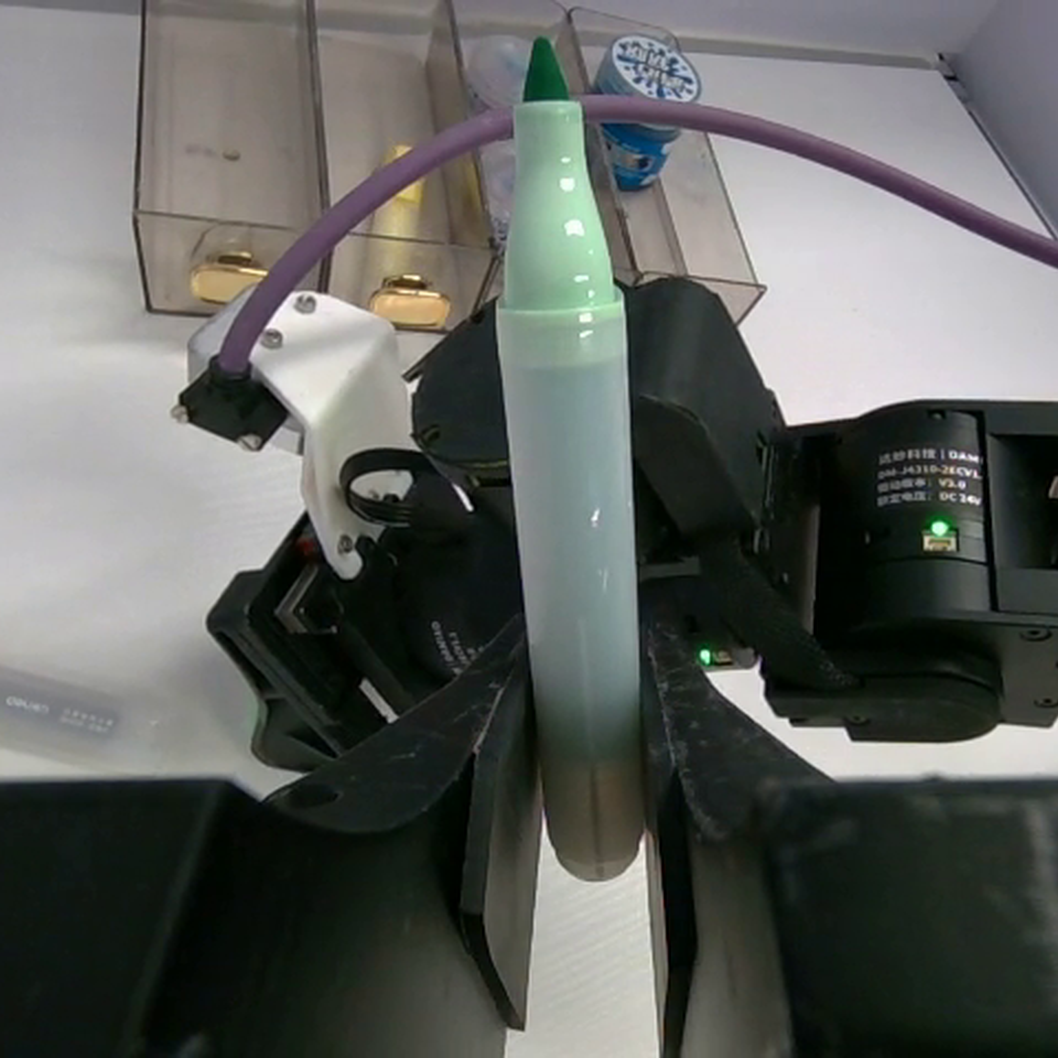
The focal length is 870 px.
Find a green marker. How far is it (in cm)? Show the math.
Pixel: (569, 441)
Edge pixels: (511, 475), (630, 464)
Apparent size = √((630 − 511)² + (475 − 464)²) = 120 px
Real size ≈ 1.3 cm
Distance from the camera = focal length × real size / apparent size = 870 × 1.3 / 120 = 9.4 cm
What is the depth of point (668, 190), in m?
0.58
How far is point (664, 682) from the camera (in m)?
0.11
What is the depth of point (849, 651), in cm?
20.9
